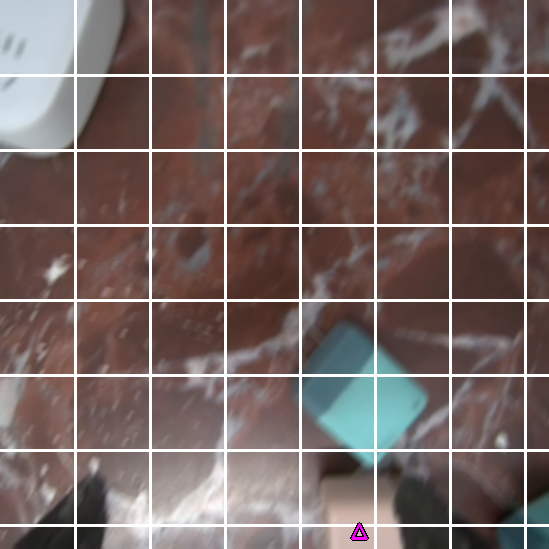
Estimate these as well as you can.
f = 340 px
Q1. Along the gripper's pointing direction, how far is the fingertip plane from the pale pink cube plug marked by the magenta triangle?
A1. 2.8 cm

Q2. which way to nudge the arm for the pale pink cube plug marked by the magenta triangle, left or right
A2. right

